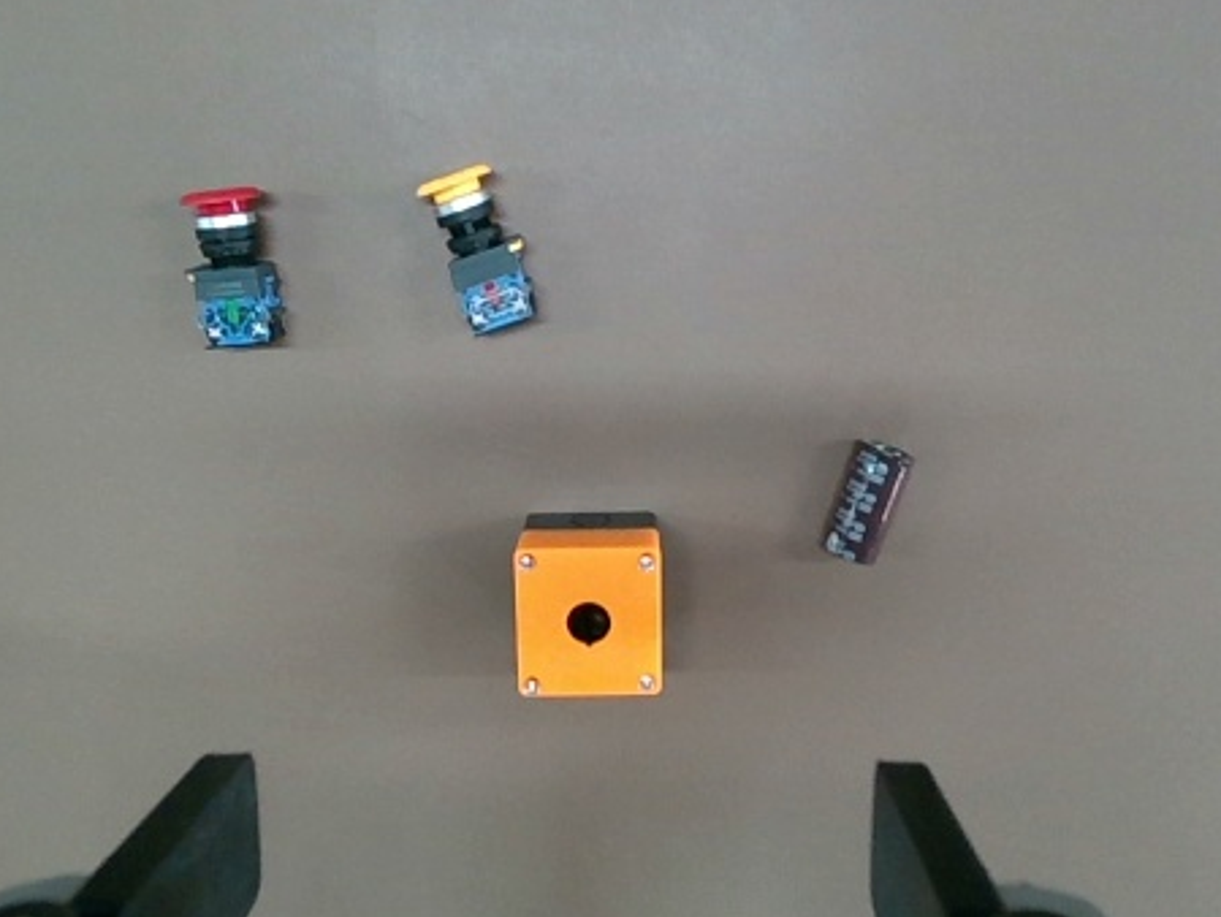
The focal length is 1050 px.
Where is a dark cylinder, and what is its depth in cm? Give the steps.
Location: (869, 503)
Edge pixels: (843, 557), (886, 445)
Apparent size = sqrt((886 - 843)^2 + (557 - 445)^2) = 120 px
Actual size: about 6.3 cm
Depth = focal length * actual size / apparent size = 1050 * 6.3 / 120 = 55.1 cm
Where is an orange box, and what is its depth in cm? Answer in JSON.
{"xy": [587, 609], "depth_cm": 53.0}
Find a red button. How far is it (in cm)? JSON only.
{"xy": [234, 269], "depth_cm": 51.8}
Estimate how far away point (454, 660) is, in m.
0.589
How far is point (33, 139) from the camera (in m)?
0.529
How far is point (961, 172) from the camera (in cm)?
54.2
